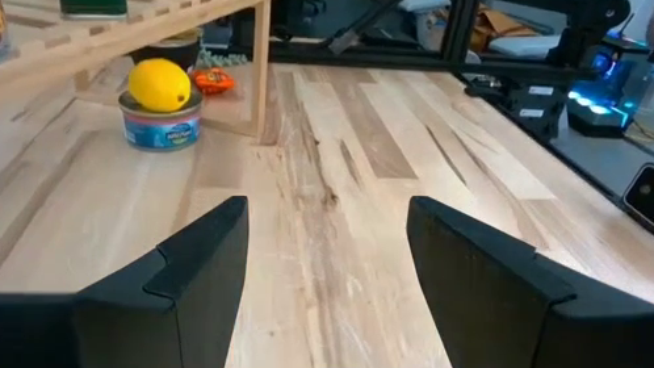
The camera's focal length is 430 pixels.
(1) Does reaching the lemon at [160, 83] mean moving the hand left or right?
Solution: left
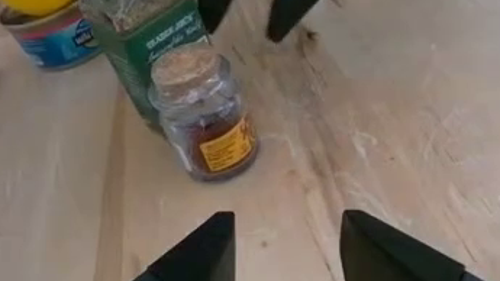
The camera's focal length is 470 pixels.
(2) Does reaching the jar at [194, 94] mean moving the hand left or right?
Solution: left
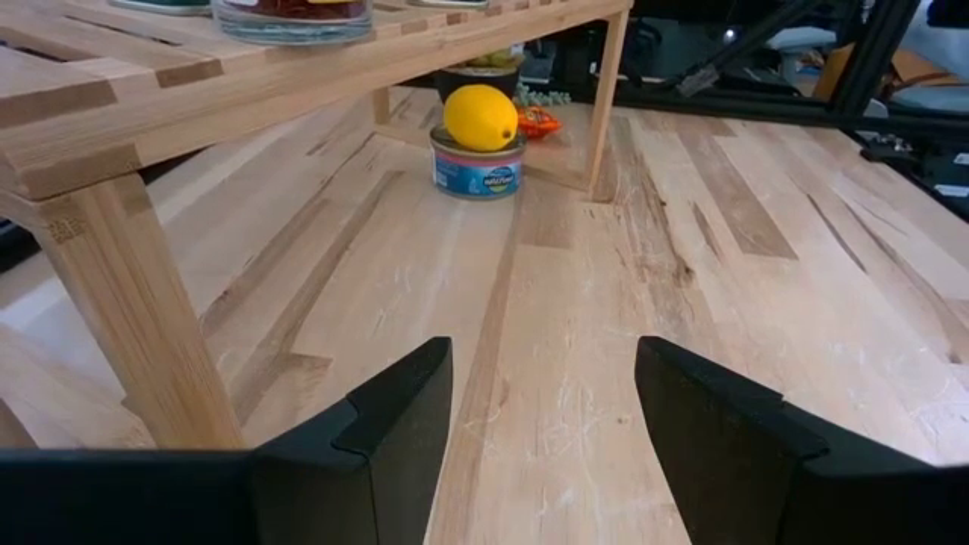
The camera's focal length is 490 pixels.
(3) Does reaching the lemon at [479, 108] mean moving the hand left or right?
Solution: left
